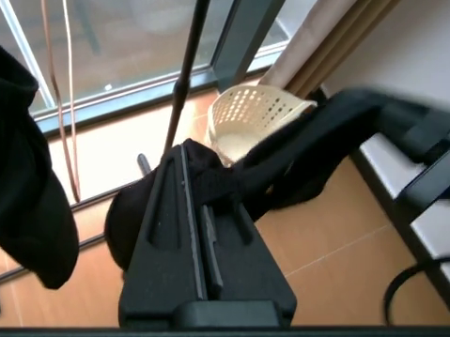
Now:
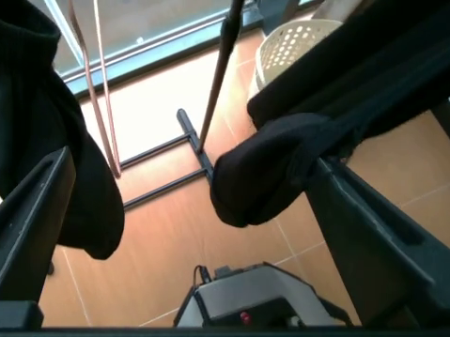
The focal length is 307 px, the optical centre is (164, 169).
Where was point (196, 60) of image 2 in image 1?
[157, 111]
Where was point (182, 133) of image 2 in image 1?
[141, 177]
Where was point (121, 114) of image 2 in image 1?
[86, 154]
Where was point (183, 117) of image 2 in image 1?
[143, 162]
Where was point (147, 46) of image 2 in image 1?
[115, 95]
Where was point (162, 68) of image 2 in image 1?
[126, 115]
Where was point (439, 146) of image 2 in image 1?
[364, 198]
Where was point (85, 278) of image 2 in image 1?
[33, 319]
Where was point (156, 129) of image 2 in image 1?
[117, 171]
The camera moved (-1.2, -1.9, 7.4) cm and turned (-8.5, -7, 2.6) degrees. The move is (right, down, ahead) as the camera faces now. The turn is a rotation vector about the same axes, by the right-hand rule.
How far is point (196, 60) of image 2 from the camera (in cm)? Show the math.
Match in image 1: (157, 111)
Lens distortion: small
Corrected for the turn = (157, 111) rotated by (8.5, 7, -2.6) degrees = (191, 61)
Parallax in x = 191 - 196 = -5 px, too small to triangulate
Depth ≈ 143.8 cm
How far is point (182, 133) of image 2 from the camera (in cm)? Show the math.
Match in image 1: (141, 177)
Lens distortion: small
Corrected for the turn = (141, 177) rotated by (8.5, 7, -2.6) degrees = (178, 131)
Parallax in x = 178 - 182 = -4 px, too small to triangulate
Depth ≈ 132.7 cm
